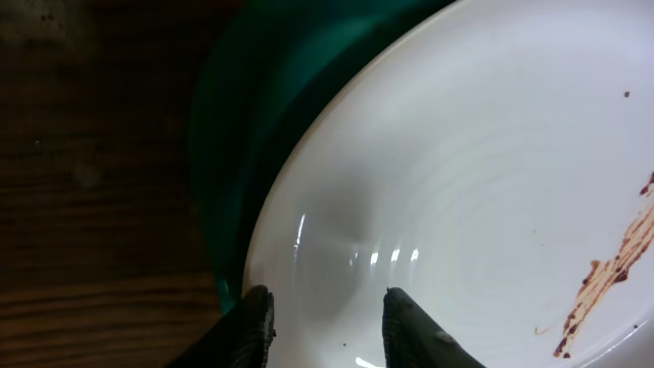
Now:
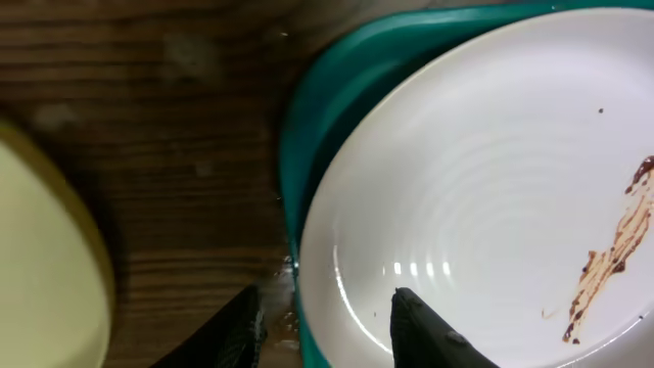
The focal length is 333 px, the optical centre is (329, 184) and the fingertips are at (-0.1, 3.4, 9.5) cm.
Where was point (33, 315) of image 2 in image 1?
out of view
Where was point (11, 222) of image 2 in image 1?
out of view
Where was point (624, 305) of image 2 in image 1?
[621, 315]
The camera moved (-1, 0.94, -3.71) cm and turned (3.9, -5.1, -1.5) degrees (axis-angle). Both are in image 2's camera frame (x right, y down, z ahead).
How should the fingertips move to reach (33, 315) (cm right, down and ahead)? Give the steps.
In image 1: out of view, so can't triangulate
Depth by eye ≈ 15.8 cm
Right of the camera ≈ -14.2 cm
Down from the camera ≈ 6.3 cm
From the fingertips = (right, down, depth) − fingertips = (-14.2, 6.3, 15.8) − (-0.1, 3.4, 9.5) = (-14.1, 2.9, 6.3) cm
Between the fingers? no
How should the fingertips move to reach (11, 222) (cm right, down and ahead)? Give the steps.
In image 1: out of view, so can't triangulate
Depth by eye ≈ 14.0 cm
Right of the camera = (x − centre x) × depth / focal length = (11 − 329) × 14.0 / 333 = -13.4 cm
Down from the camera = (y − centre y) × depth / focal length = (222 − 184) × 14.0 / 333 = 1.6 cm
From the fingertips = (right, down, depth) − fingertips = (-13.4, 1.6, 14.0) − (-0.1, 3.4, 9.5) = (-13.3, -1.8, 4.5) cm
Between the fingers? no
